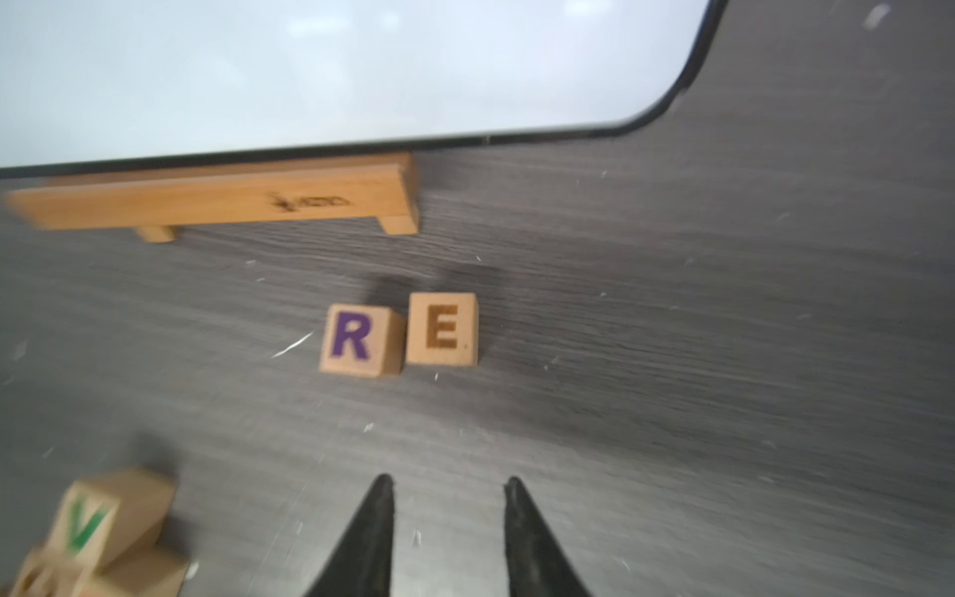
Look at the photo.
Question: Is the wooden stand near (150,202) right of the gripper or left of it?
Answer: left

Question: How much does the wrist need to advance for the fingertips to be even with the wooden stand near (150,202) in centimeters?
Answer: 9.8

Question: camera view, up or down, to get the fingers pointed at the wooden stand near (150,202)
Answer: up

